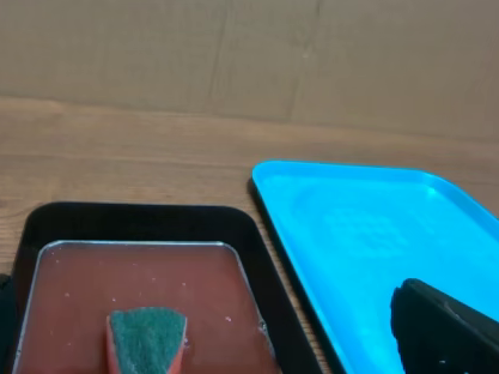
closer object to fingertips the sponge at (145, 330) vs the blue plate at (378, 225) = sponge
